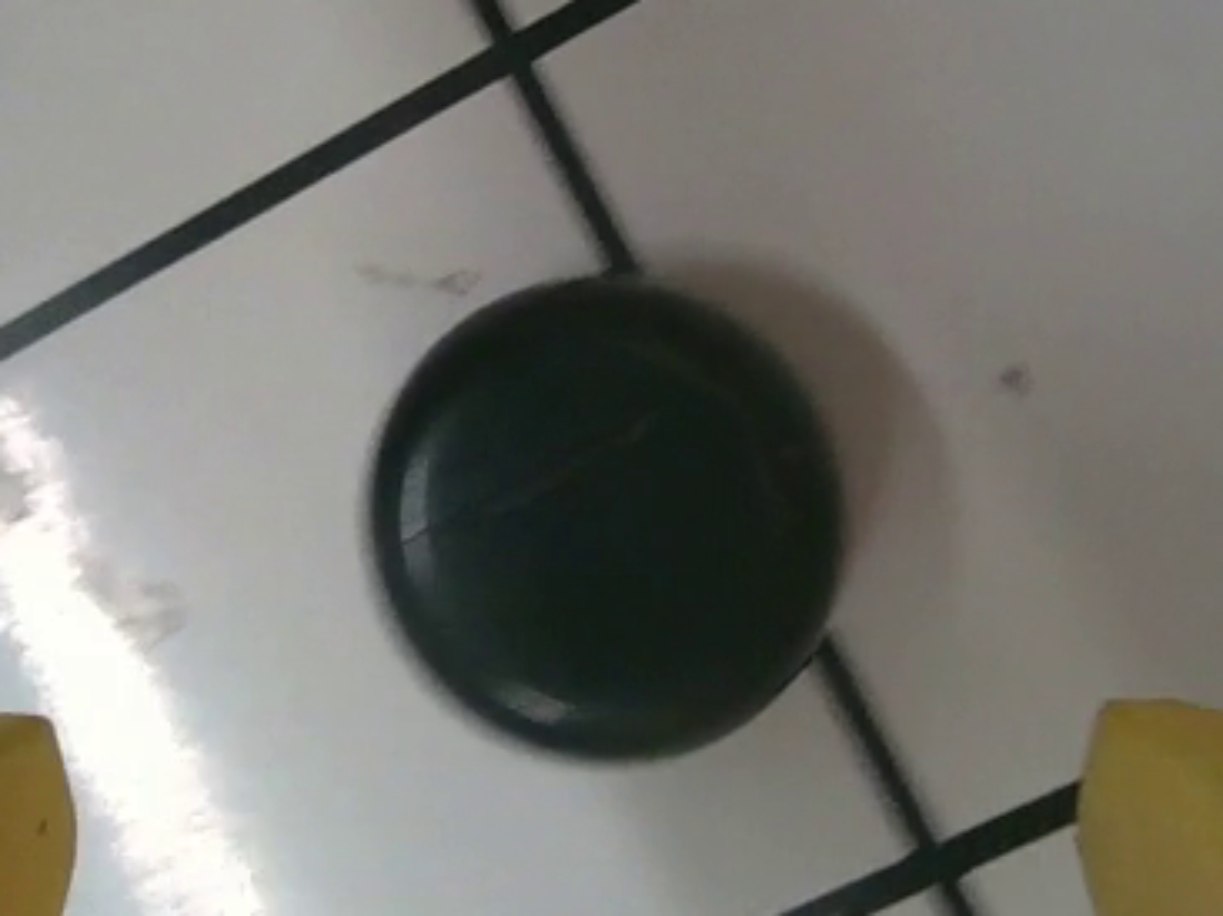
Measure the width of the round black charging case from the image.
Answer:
4.7 cm.
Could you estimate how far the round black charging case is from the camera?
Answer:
12.8 cm.
